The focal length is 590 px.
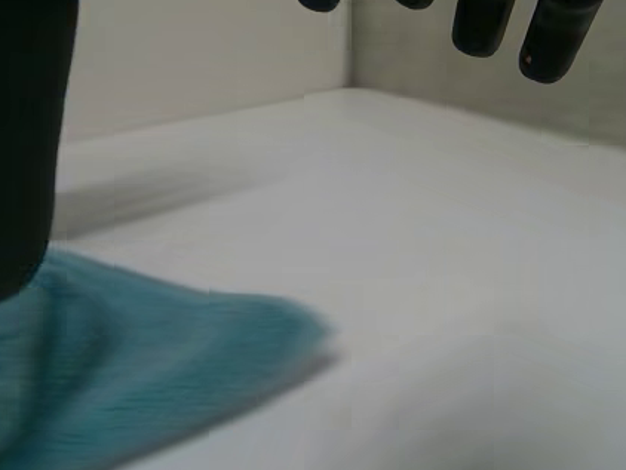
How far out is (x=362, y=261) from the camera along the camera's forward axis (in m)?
0.422

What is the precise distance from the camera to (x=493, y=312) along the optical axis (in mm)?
362

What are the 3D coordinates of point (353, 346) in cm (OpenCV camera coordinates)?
(2.3, 6.2, 32.9)

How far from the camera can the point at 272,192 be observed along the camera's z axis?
21.33 inches

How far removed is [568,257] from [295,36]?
0.565 metres

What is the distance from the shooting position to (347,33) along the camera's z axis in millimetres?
922

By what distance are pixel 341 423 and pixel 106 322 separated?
5.30 inches

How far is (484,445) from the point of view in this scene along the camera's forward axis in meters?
0.263

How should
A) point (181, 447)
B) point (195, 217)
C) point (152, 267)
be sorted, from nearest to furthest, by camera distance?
point (181, 447) < point (152, 267) < point (195, 217)

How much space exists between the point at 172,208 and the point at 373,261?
0.187 metres

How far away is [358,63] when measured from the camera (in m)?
0.946

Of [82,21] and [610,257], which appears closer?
[610,257]

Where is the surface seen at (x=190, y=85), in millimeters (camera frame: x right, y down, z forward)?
(-162, -198, 761)

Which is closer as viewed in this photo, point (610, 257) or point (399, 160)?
point (610, 257)

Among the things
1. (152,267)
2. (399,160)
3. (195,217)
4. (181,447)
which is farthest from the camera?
(399,160)

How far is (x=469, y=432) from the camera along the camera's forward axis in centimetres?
27.0

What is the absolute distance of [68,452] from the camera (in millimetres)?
240

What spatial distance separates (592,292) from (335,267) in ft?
0.555

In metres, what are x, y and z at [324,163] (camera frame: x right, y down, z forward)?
(0.011, -0.075, 0.613)

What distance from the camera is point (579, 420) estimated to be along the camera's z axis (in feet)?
0.917

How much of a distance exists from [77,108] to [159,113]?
10.6 cm

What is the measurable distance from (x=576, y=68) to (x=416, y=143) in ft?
0.698
